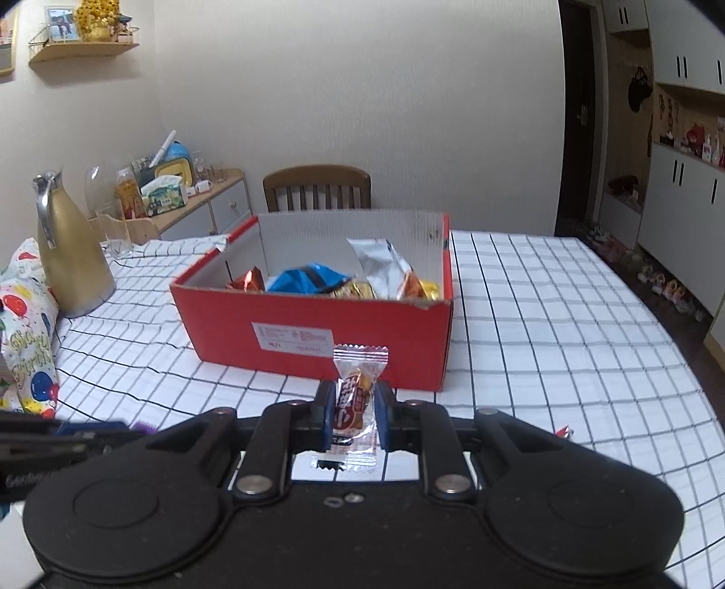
Input: Answer this for the image: the spot at pixel (486, 363) closer to the camera than the spot at pixel (309, 49)?
Output: yes
Input: Answer this for the image: the spot at pixel (553, 419) closer to the camera than the spot at pixel (528, 304)?
Output: yes
Input: Answer this for the image: the spot at pixel (590, 199) closer to the camera than the spot at pixel (512, 441)?
Output: no
Input: Tell me how far into the scene the spot at pixel (508, 231) sits, measured from the camera. (Unit: mm)
Output: The distance between the lens and the spot at pixel (508, 231) is 1254 mm.
Input: Based on this photo, what's the distance between the spot at pixel (486, 363) and the spot at pixel (590, 199)? (Unit: mm)
Output: As the crow flies, the spot at pixel (486, 363) to the spot at pixel (590, 199) is 3072 mm.
